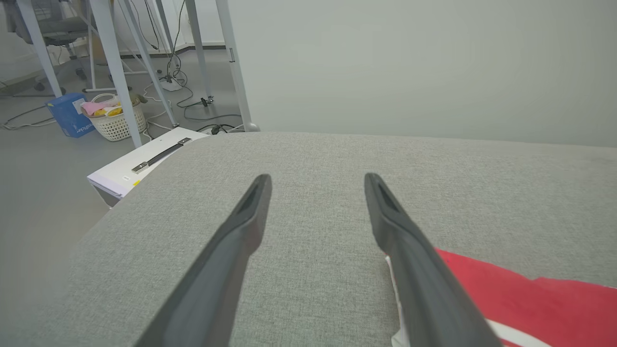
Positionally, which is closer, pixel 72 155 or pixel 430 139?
pixel 430 139

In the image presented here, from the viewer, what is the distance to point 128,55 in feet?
8.045

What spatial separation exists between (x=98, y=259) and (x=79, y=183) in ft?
3.435

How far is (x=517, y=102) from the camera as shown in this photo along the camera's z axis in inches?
21.01

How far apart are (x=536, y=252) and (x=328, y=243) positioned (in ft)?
0.643

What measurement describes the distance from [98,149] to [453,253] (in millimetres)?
1571

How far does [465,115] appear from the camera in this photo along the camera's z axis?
0.578 meters

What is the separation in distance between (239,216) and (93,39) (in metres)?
2.695

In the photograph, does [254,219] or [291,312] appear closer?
[254,219]

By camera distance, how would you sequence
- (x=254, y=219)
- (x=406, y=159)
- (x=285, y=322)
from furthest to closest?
(x=406, y=159) > (x=285, y=322) > (x=254, y=219)

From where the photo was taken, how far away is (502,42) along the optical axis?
0.471 m

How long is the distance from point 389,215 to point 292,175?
0.248m

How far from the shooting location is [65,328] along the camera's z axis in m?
0.186

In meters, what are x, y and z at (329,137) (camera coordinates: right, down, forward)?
(0.036, -0.050, 0.424)

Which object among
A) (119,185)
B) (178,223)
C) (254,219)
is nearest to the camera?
(254,219)

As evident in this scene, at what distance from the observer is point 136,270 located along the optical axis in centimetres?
22.6

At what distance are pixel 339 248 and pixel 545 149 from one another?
15.39 inches

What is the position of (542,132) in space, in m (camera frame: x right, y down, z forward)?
(0.572, -0.079, 0.560)

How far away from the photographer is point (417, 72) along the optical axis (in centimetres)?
54.1

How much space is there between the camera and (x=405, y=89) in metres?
0.569

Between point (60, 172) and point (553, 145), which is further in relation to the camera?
point (60, 172)

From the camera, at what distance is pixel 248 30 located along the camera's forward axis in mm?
563

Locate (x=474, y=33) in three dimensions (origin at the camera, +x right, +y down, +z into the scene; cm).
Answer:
(33.7, -27.0, 47.2)
